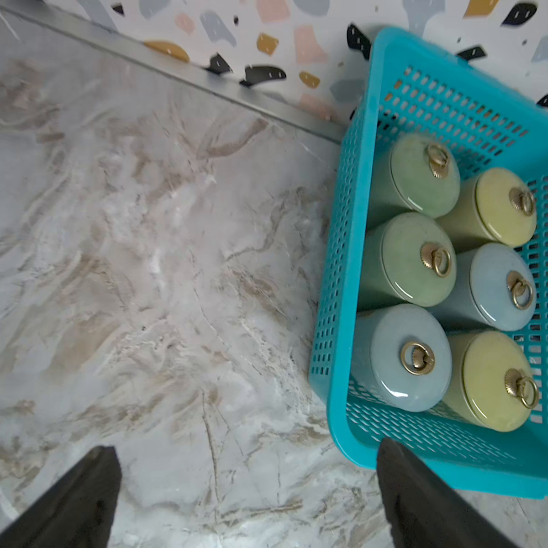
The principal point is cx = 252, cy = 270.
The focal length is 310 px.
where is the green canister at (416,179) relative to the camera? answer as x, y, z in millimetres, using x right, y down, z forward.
[150, -87, 275]

